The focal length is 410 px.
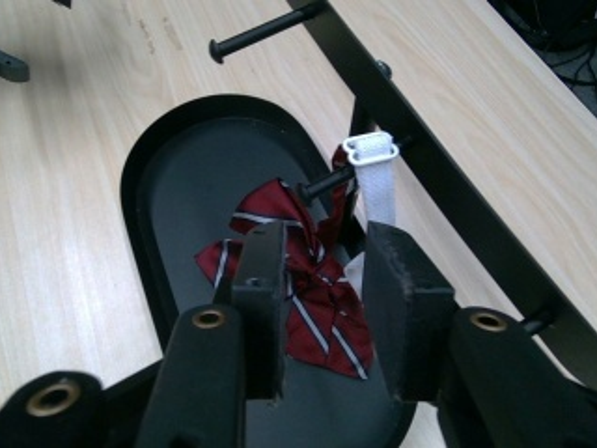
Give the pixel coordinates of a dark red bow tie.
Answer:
(301, 280)

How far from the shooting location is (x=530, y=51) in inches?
15.61

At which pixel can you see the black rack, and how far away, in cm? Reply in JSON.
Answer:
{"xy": [450, 176], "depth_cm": 12.4}

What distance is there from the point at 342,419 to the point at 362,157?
0.20m

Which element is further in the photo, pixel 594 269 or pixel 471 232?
pixel 594 269

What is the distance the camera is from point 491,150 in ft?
1.16

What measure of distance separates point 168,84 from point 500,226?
0.35m

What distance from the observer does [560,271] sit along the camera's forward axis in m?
0.31

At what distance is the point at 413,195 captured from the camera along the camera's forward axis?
33.4 cm

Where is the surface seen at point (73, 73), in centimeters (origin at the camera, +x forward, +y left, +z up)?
(38.6, 22.0, 14.7)

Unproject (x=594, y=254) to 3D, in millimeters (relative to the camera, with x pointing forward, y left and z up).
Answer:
(316, -226, -24)

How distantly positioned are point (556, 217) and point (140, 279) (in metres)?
0.32

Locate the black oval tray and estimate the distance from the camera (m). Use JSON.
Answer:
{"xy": [170, 196], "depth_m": 0.329}

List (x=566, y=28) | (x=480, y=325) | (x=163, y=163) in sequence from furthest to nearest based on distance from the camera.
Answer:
(x=566, y=28) > (x=163, y=163) > (x=480, y=325)

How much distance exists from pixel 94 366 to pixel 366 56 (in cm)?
26.9

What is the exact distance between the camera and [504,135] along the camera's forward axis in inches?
14.12

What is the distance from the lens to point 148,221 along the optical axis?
0.32 meters

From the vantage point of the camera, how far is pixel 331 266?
0.24 meters

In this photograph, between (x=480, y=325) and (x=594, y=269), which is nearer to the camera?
(x=480, y=325)

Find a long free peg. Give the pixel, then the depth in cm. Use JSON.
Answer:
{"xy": [263, 32], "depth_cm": 14.8}

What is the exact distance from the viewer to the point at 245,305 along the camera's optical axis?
73 millimetres
